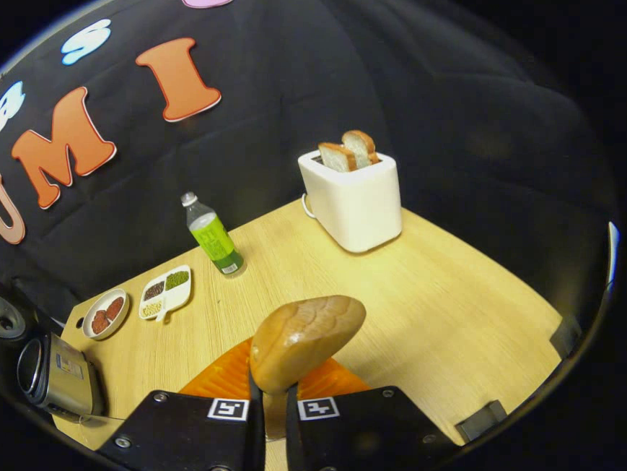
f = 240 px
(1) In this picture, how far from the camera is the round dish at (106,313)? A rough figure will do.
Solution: 40 cm
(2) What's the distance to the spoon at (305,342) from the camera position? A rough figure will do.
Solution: 7 cm
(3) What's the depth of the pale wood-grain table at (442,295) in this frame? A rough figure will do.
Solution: 29 cm
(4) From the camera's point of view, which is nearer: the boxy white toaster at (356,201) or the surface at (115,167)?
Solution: the boxy white toaster at (356,201)
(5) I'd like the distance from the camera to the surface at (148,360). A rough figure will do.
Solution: 29 cm
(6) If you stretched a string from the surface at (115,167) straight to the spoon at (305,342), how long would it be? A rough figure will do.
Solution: 68 cm
